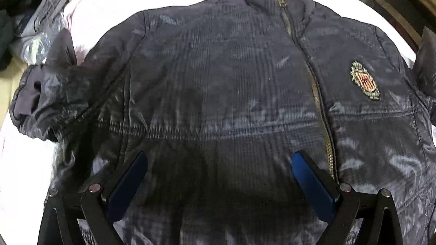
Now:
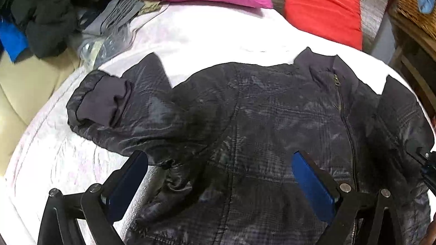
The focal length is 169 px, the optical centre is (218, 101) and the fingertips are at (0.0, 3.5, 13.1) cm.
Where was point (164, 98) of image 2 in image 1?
[53, 65]
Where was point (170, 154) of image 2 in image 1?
[55, 122]
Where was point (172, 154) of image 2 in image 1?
[56, 122]
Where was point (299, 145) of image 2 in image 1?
[225, 82]
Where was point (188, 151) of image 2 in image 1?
[70, 116]
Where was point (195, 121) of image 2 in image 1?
[72, 78]
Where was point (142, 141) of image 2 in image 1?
[39, 116]
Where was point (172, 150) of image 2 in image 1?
[57, 117]
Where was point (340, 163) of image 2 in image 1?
[295, 99]
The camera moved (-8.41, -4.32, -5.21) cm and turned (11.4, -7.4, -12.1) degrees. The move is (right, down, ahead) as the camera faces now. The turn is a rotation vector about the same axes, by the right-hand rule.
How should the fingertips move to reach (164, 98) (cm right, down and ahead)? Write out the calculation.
In image 1: (53, 65)
Lens distortion: too large to triangulate
Depth ≈ 20.3 cm
Right of the camera ≈ -6.7 cm
Down from the camera ≈ -0.4 cm
Offset = (right, down, depth) - fingertips = (-6.7, -0.4, 20.3) - (0.0, 3.5, 13.1) = (-6.7, -3.9, 7.2) cm
Between the fingers? no
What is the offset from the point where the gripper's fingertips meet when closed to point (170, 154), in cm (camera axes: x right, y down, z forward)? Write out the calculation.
In image 1: (55, 122)
Lens distortion: too large to triangulate
Depth ≈ 16.3 cm
Right of the camera ≈ -4.9 cm
Down from the camera ≈ 5.4 cm
Offset = (right, down, depth) - fingertips = (-4.9, 5.4, 16.3) - (0.0, 3.5, 13.1) = (-4.9, 1.9, 3.2) cm
Between the fingers? no
